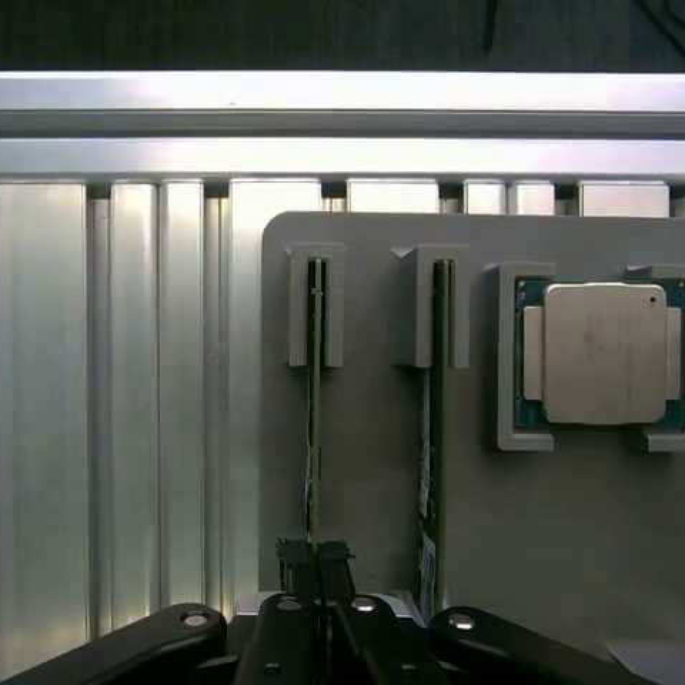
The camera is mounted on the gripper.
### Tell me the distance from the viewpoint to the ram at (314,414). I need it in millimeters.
Around 161 mm.

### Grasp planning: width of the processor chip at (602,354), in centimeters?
I'd estimate 5.1 cm.

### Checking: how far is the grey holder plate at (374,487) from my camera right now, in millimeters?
Looks like 182 mm.

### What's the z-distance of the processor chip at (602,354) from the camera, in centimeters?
17.0 cm from the camera.

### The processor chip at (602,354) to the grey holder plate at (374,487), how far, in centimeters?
About 8.1 cm.

